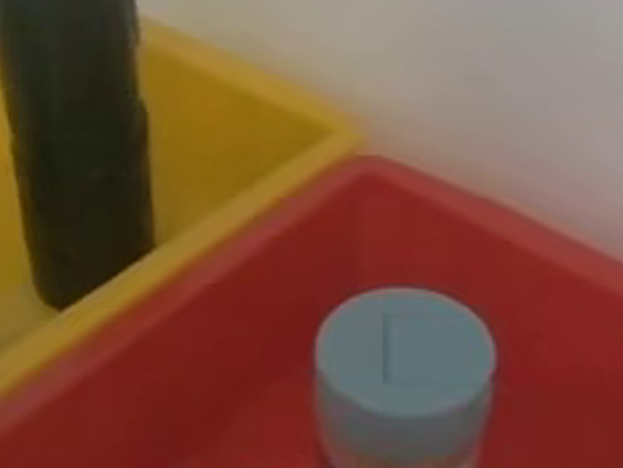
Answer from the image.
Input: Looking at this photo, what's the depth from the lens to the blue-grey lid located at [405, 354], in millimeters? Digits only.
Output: 283
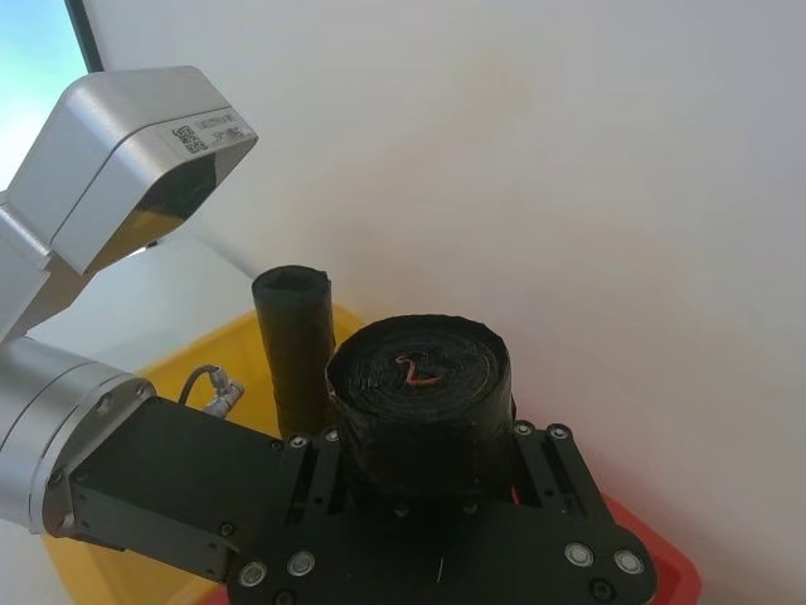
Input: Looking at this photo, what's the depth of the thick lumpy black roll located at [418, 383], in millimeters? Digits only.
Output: 126
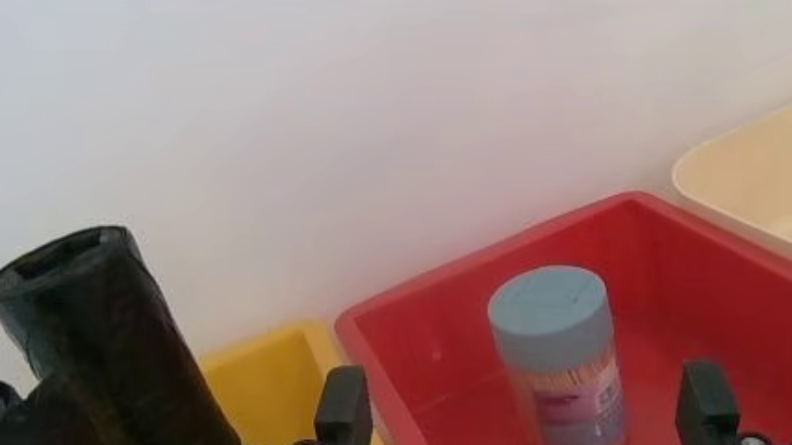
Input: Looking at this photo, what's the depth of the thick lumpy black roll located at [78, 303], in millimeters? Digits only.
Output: 227
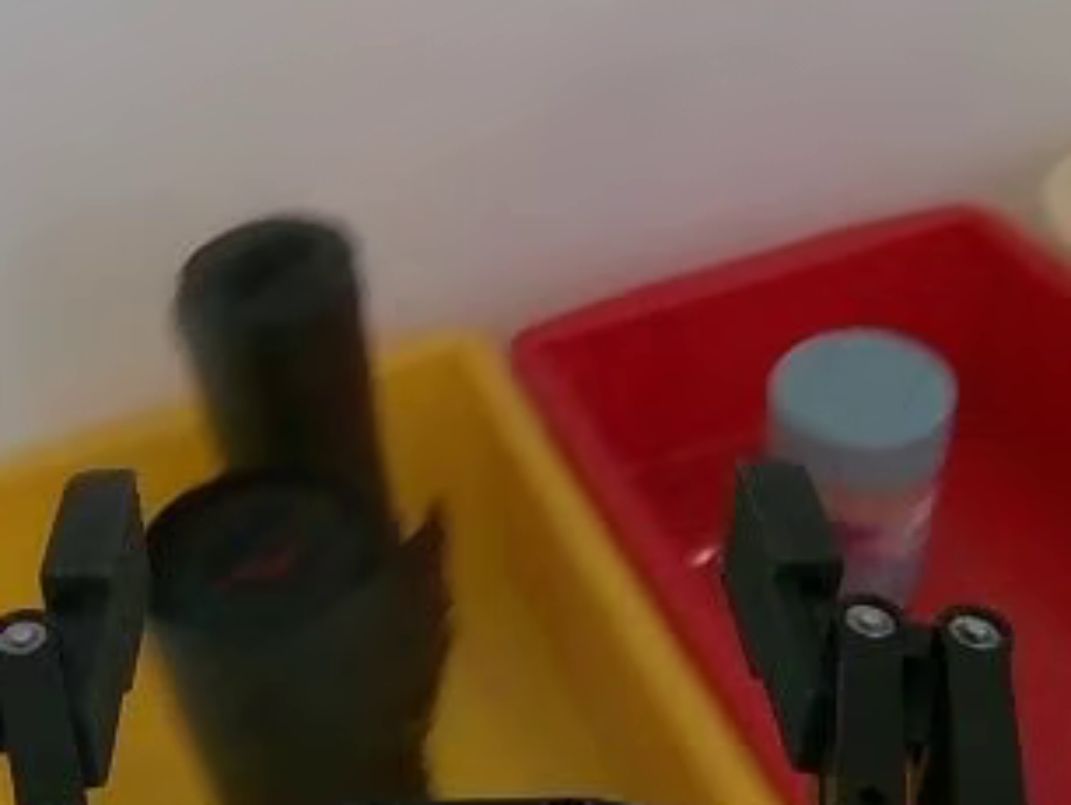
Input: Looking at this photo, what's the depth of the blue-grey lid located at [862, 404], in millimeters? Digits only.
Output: 389
